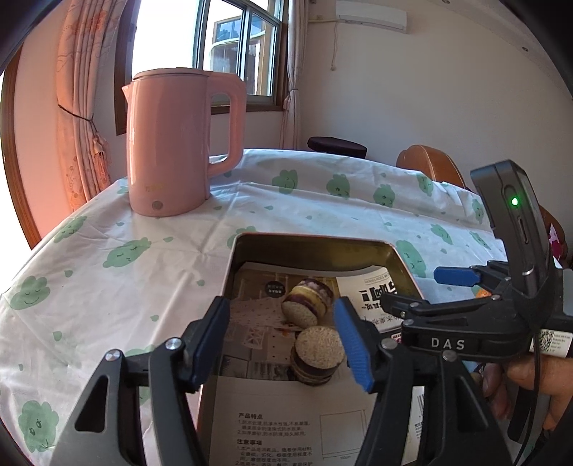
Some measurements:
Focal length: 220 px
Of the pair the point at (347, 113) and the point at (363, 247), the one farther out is the point at (347, 113).
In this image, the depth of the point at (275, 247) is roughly 202 millimeters.
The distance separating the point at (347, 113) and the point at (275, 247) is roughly 2466 millimeters.
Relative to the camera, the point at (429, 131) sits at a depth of 1762 millimeters.
